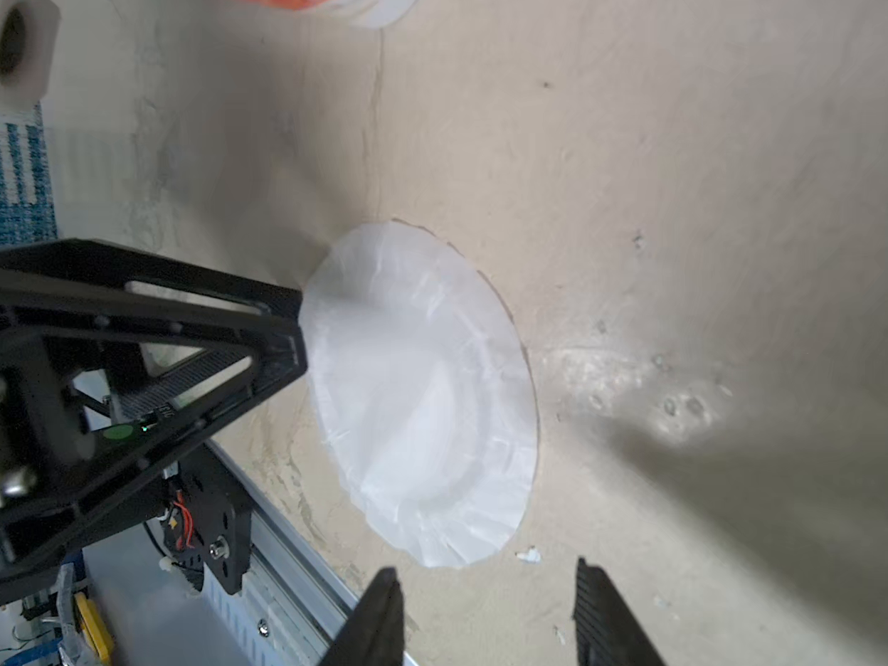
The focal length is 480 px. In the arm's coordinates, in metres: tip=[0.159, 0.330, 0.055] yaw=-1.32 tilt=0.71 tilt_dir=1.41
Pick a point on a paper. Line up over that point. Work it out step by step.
Paper: at (429, 394)
Spot straight below the gripper: (595, 502)
Offset right in the picture ~ -0.061 m
Offset up in the picture ~ 0.016 m
Picture right, in the arm's axes = (cos(yaw), sin(yaw)) = (cos(-1.32), sin(-1.32)) = (0.248, -0.969)
Picture up, in the arm's axes = (-sin(yaw), cos(yaw)) = (0.969, 0.248)
Move = offset right * picture right + offset up * picture up = -0.061 * (0.248, -0.969) + 0.016 * (0.969, 0.248) = (0.000, 0.063) m
New position = tip + move = (0.159, 0.330) + (0.000, 0.063) = (0.159, 0.393) m
Length of the move = sqrt(0.000**2 + 0.063**2) = 0.063 m
Lined up already (within 0.02 m)? 0.063 >= 0.02, so no
